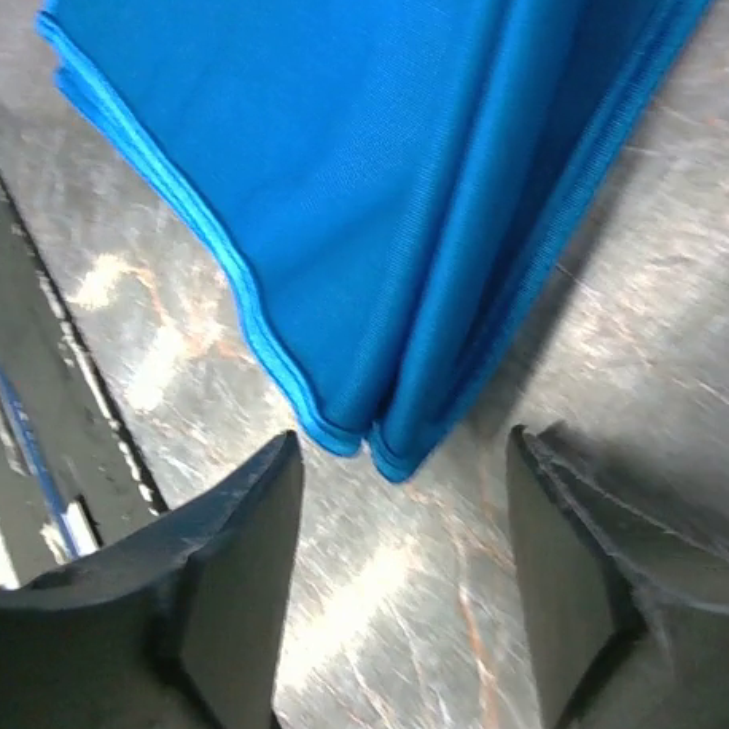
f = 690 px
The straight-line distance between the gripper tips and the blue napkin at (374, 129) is 8.2 centimeters.
